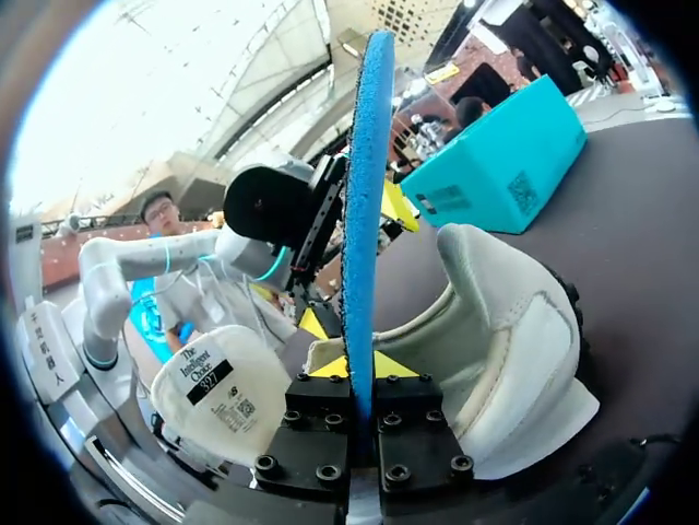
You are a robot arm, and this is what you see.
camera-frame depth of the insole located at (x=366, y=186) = 53 mm
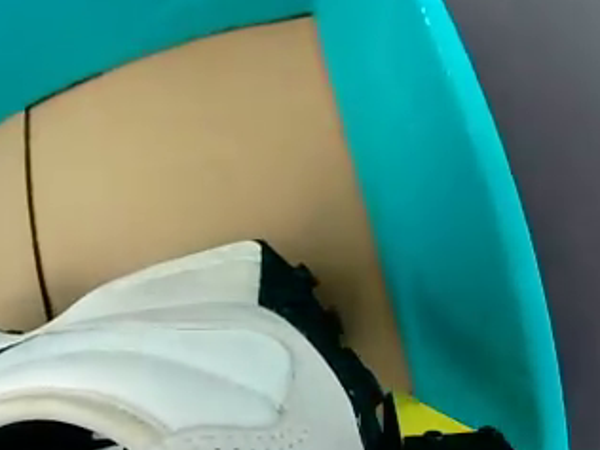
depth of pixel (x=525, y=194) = 228 mm
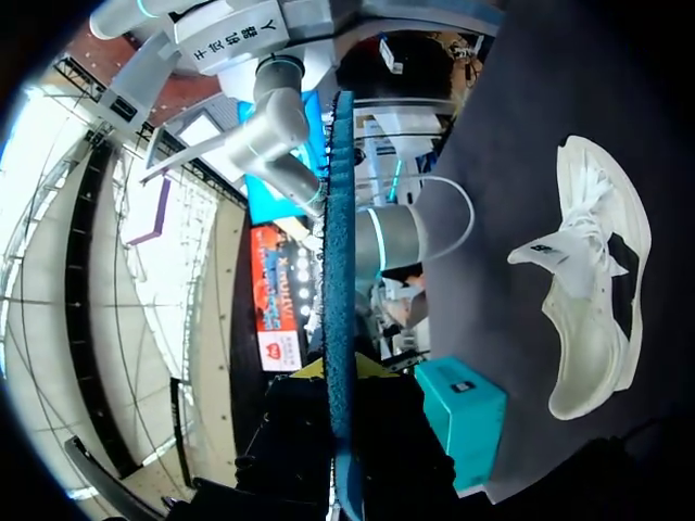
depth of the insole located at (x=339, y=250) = 64 mm
